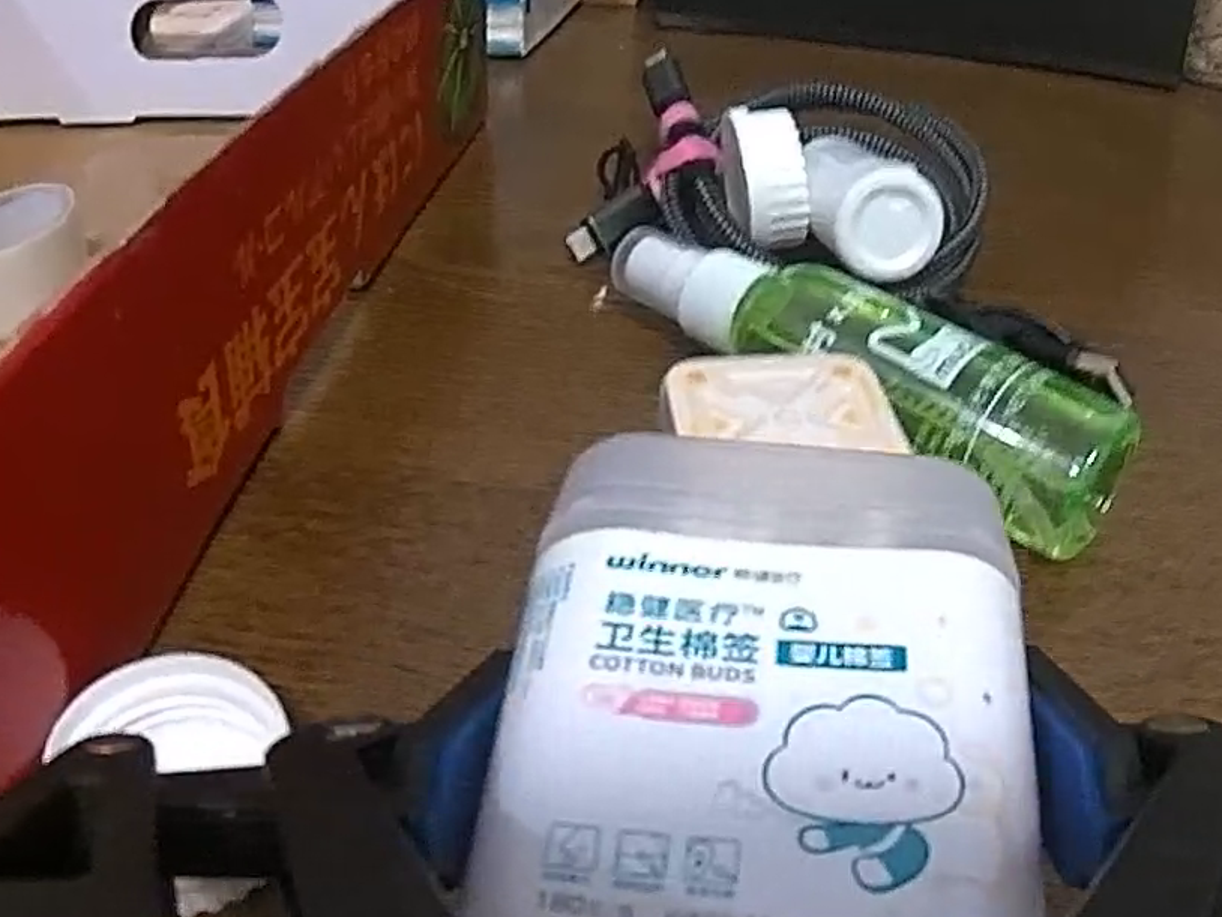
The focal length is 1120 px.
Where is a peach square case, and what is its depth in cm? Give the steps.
Location: (779, 404)
Opposite edges: (660, 388), (892, 407)
Span in pixels = sqrt((892 - 660)^2 + (407 - 388)^2) = 233 px
Real span: about 4.2 cm
Depth = focal length * real span / span in pixels = 1120 * 4.2 / 233 = 20.2 cm
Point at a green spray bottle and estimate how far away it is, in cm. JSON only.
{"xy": [914, 360], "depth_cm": 22.1}
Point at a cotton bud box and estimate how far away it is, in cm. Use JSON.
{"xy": [764, 676], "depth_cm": 10.6}
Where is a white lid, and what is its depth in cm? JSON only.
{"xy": [164, 713], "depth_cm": 14.7}
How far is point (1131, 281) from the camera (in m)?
0.328
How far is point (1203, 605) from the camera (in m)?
0.212
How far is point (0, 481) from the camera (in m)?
0.128
